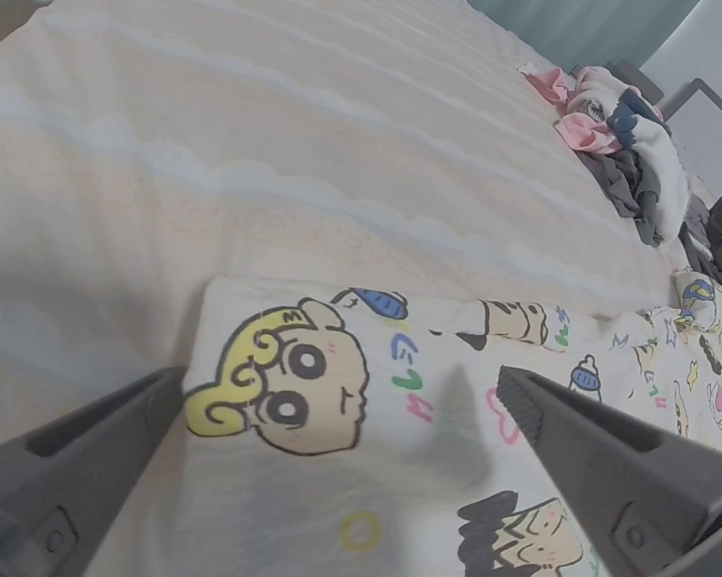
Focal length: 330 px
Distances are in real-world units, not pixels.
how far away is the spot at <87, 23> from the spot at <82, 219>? 140 millimeters
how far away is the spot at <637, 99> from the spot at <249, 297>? 605 millimeters
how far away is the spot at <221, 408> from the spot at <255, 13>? 248 millimeters
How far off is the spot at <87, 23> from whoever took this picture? 106 millimeters
